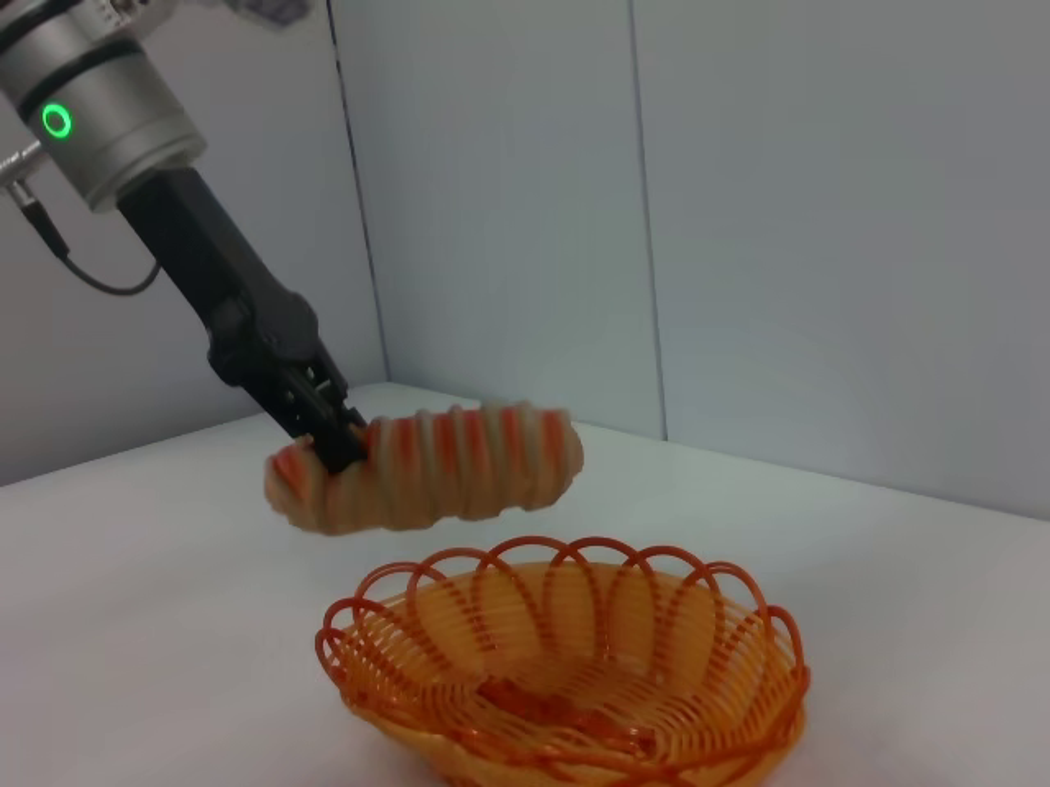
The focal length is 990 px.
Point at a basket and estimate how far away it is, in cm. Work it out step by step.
Location: (563, 671)
Edges: (322, 662), (803, 662)
Apparent size = 803 - 322 = 481 px
Actual size: about 17.7 cm
Distance from the camera = focal length * actual size / apparent size = 990 * 17.7 / 481 = 36.4 cm
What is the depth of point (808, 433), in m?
0.608
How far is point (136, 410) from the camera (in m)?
0.886
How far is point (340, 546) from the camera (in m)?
0.601
